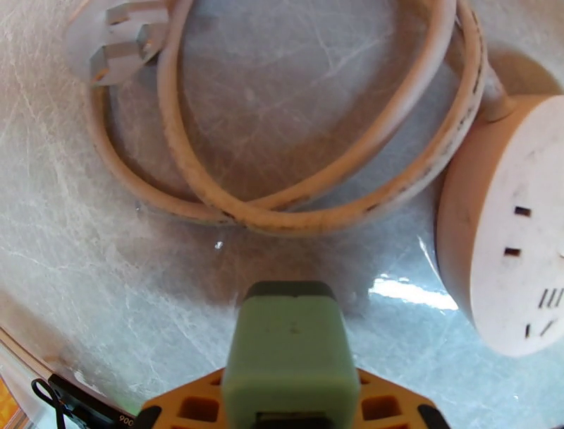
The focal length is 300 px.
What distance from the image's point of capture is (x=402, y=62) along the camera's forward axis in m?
0.081

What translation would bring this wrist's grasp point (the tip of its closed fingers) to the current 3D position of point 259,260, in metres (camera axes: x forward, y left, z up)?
(0.017, 0.012, 0.036)

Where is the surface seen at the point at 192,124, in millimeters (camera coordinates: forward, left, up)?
(94, 32, 35)

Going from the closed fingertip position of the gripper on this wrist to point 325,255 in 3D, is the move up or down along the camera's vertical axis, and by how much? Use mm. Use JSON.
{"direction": "up", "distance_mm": 38}

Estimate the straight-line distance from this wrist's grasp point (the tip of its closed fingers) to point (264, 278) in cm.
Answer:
3.6

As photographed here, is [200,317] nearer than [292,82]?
No

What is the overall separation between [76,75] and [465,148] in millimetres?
126

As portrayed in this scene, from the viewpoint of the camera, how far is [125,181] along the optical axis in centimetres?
9.7

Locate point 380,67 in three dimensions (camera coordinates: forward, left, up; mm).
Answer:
(83, -31, 52)

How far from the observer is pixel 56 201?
0.109 meters

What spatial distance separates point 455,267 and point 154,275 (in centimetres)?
11.3

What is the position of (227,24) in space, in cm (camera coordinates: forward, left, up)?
(8.2, 2.0, 6.9)

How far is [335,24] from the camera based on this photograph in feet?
0.260

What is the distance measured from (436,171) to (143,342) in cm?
14.4

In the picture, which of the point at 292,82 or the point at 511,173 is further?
the point at 292,82

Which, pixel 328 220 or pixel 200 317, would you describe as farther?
pixel 200 317

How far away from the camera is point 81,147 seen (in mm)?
100

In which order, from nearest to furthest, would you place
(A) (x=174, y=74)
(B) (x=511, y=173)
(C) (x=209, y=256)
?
1. (B) (x=511, y=173)
2. (A) (x=174, y=74)
3. (C) (x=209, y=256)

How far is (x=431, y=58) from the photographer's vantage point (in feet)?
0.219

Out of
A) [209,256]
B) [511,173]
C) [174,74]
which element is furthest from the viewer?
[209,256]

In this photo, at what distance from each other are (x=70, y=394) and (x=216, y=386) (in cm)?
18.8

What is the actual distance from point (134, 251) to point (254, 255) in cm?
5.2

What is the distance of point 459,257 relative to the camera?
79 mm

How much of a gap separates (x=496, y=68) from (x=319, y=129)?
0.076 metres

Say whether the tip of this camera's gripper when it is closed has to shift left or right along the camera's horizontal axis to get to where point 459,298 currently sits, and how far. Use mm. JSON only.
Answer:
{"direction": "right", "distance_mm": 56}

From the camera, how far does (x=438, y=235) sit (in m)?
0.095

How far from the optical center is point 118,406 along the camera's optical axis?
157 millimetres
